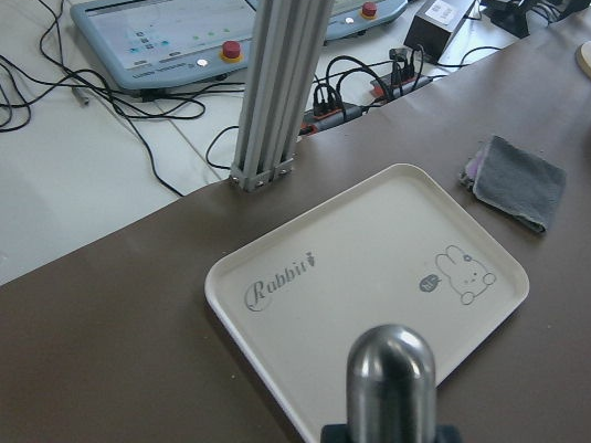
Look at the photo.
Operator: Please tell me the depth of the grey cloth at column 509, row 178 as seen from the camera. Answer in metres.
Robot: ~0.686 m
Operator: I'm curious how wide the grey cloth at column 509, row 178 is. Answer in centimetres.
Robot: ~12.6 cm
